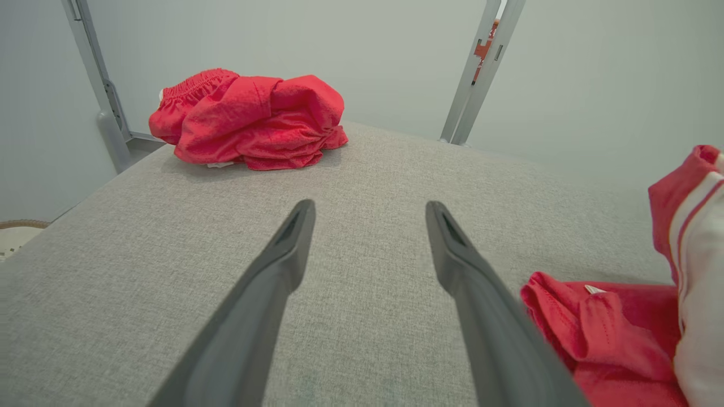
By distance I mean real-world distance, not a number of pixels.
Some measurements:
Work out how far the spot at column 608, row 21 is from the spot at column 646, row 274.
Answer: 62.7 cm
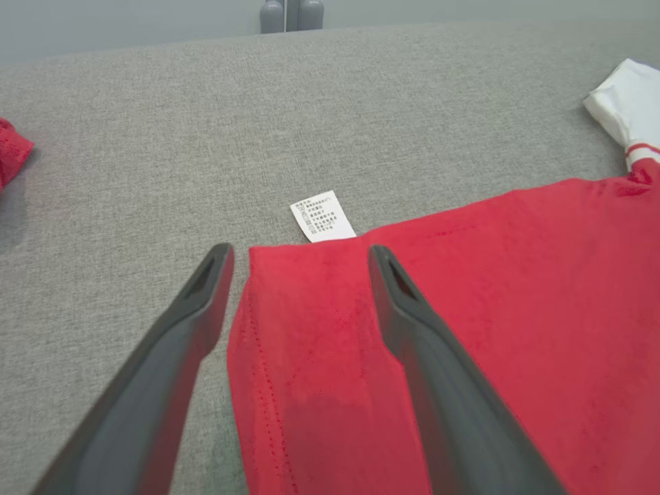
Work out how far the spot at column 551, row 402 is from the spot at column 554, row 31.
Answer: 34.8 cm
